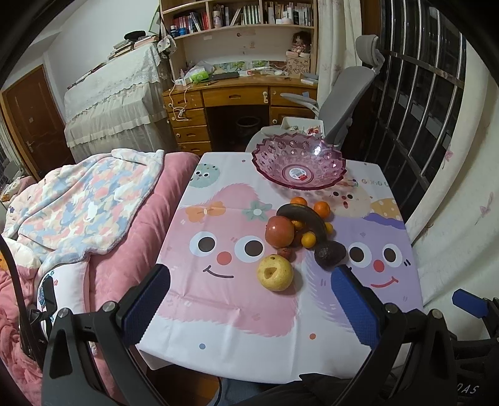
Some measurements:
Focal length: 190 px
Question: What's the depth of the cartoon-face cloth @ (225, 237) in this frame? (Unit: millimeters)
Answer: around 461 mm

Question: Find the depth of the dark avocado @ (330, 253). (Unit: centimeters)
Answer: around 36.0 cm

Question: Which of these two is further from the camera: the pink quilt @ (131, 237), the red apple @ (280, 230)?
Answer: the pink quilt

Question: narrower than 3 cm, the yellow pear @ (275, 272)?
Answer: no

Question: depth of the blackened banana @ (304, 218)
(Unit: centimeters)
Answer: around 40.6 cm

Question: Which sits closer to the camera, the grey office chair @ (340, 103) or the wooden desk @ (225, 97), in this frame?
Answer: the grey office chair

